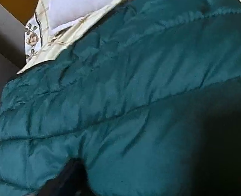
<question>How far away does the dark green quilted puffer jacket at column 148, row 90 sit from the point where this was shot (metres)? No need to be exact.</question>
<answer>roughly 0.09m</answer>
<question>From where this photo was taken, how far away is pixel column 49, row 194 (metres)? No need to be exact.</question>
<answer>roughly 0.08m</answer>
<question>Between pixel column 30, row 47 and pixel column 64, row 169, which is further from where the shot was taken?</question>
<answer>pixel column 30, row 47</answer>
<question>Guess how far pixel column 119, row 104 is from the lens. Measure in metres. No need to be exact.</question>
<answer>roughly 0.10m</answer>
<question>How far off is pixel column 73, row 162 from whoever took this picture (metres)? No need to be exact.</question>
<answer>roughly 0.10m</answer>
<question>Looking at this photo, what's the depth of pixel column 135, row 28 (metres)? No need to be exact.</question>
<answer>roughly 0.13m</answer>
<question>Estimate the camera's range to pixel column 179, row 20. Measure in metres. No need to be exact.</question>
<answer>roughly 0.10m</answer>
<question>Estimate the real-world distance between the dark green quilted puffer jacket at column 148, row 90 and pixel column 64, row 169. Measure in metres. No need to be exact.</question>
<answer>roughly 0.07m</answer>
